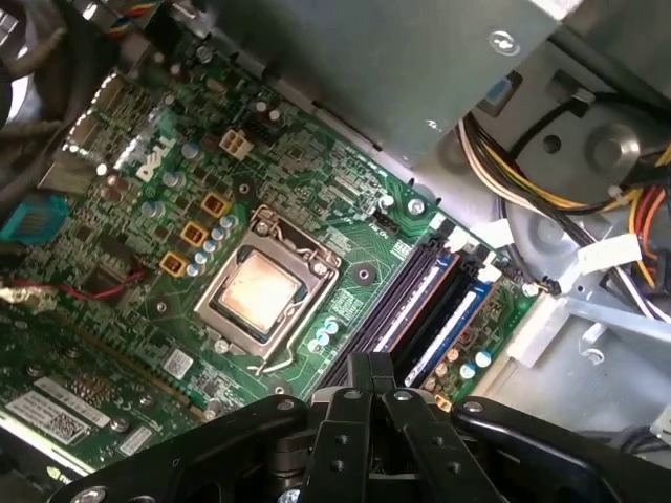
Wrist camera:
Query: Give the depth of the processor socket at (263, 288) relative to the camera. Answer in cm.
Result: 20.8 cm
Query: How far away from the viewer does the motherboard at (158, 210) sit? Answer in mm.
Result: 208 mm
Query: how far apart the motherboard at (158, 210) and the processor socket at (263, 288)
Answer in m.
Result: 0.066 m
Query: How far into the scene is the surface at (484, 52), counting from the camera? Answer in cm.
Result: 8.9 cm
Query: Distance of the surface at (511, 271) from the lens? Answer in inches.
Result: 8.2 in
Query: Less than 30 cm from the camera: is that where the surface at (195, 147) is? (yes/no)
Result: yes
